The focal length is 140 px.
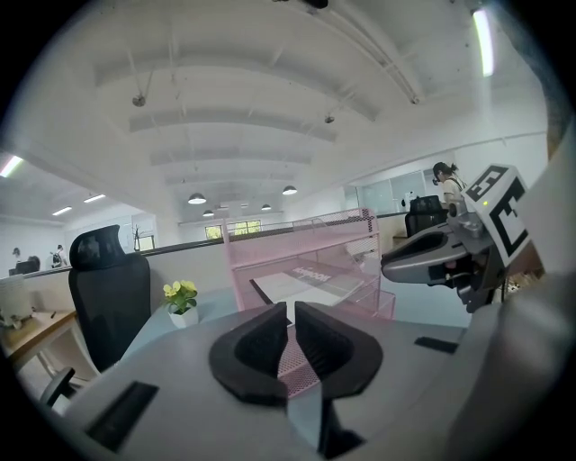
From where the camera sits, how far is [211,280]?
61.2 cm

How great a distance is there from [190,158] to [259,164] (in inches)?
80.87

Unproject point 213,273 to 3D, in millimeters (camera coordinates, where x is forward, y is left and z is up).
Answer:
(617, 384, -206)

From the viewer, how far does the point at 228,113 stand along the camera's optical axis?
7.203 feet

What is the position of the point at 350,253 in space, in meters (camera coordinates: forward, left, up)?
(0.272, -0.128, -0.044)

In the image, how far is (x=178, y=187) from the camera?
3.522 meters

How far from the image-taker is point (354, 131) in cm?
300.2

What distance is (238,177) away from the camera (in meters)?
4.279

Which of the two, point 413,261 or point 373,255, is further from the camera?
point 373,255

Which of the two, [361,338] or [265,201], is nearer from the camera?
[361,338]

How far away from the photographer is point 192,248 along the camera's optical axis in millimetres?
571

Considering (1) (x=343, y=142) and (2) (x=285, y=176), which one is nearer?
(1) (x=343, y=142)

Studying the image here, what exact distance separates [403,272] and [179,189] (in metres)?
5.296

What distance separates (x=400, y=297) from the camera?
34.5cm

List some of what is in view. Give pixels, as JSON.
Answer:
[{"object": "black office chair", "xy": [108, 289]}]

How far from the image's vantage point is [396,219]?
1474mm

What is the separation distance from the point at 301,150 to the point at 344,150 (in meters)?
1.258

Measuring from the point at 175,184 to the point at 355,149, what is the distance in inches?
210.76
